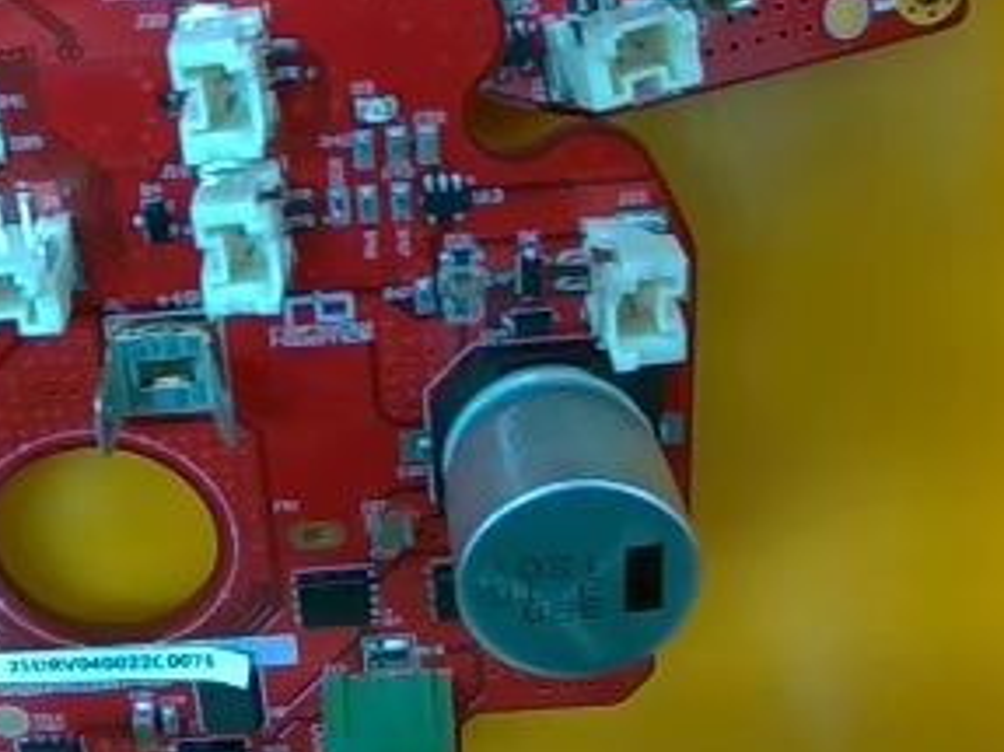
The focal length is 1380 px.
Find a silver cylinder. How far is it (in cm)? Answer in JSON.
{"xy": [564, 526], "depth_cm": 9.0}
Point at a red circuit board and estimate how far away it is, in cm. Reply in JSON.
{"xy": [372, 50], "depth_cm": 9.5}
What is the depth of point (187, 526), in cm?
11.5
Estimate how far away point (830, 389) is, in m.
0.116
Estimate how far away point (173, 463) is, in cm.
10.7
